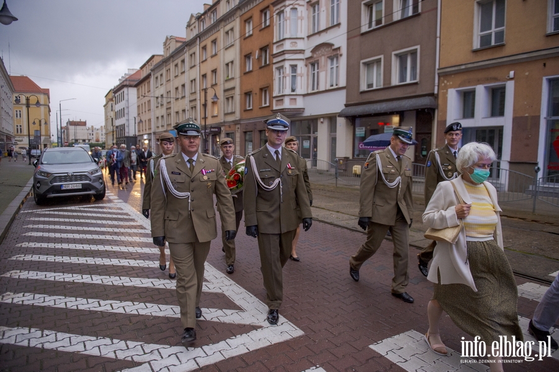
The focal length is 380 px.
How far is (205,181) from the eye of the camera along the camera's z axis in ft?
12.5

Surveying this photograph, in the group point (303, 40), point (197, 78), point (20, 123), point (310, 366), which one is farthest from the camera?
point (20, 123)

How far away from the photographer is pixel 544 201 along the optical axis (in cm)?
1005

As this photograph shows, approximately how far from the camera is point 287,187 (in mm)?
4145

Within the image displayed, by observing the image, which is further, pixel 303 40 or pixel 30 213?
pixel 303 40

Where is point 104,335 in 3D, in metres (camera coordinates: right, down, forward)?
(-1.67, 1.42, 3.67)

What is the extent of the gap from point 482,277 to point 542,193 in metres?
8.96

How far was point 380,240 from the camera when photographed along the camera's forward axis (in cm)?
471

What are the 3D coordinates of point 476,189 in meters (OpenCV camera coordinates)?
(1.58, 0.02, 3.08)

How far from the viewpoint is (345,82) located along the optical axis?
22.3 m

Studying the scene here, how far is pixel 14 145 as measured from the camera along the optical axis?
206 feet

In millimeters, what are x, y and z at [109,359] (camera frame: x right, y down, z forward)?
(-1426, 1460, 3225)

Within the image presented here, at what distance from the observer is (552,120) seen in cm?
1355

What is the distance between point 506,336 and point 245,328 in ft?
7.37

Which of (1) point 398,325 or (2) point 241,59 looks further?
(2) point 241,59

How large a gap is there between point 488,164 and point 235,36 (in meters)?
34.6

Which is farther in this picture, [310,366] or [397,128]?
[397,128]

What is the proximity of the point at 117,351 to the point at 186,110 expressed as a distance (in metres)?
44.8

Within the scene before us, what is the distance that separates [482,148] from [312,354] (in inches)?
86.4

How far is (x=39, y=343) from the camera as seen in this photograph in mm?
3498

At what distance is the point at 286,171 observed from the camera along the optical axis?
13.6 ft

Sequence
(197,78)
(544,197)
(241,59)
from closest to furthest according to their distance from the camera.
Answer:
(544,197) → (241,59) → (197,78)

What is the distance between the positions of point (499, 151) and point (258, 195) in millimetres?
14618
